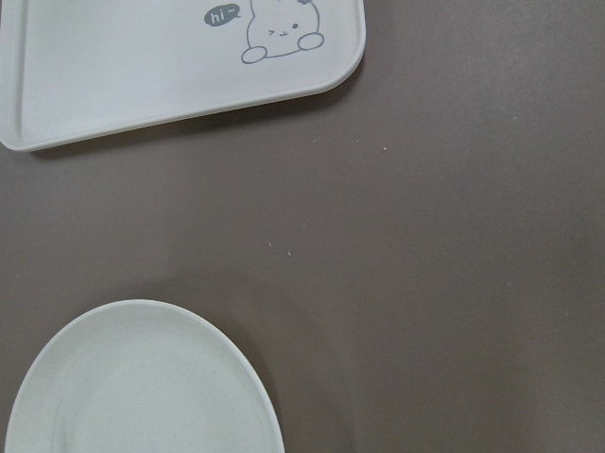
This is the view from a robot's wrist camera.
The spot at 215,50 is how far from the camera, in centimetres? 31.6 centimetres
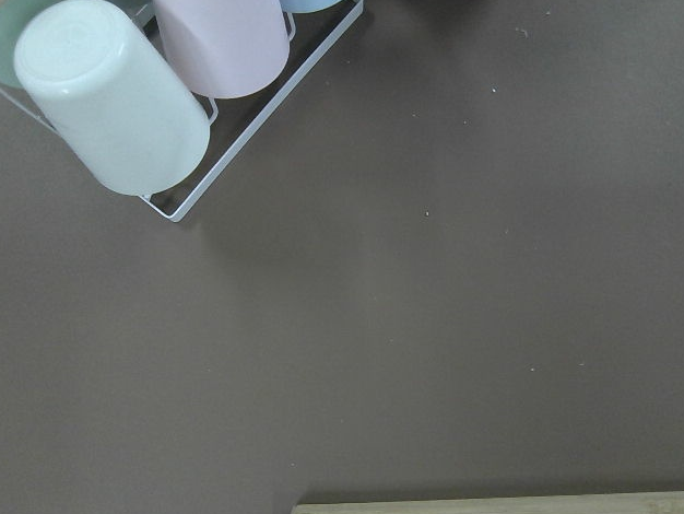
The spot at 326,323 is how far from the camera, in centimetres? 36.5 centimetres
